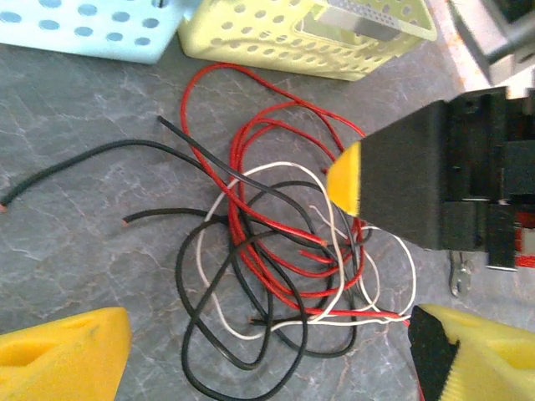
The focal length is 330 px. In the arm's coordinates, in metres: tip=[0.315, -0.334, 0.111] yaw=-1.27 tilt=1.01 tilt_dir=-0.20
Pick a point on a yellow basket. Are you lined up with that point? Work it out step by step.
Yellow basket: at (338, 39)
Going straight down, the gripper lands at: (156, 328)
Error right in the picture ≈ 0.093 m
Error up in the picture ≈ 0.201 m
Picture right, in the arm's axes = (cos(yaw), sin(yaw)) = (cos(-1.27), sin(-1.27)) = (0.296, -0.955)
Picture up, in the arm's axes = (-sin(yaw), cos(yaw)) = (0.955, 0.296)
Move = error right × picture right + error up × picture up = 0.093 × (0.296, -0.955) + 0.201 × (0.955, 0.296) = (0.219, -0.029) m
Goal = tip + move = (0.315, -0.334) + (0.219, -0.029) = (0.534, -0.363) m
Distance to move = √(0.219² + (-0.029)²) = 0.221 m
Lined up (within 0.02 m)? 0.221 ≥ 0.02, so no
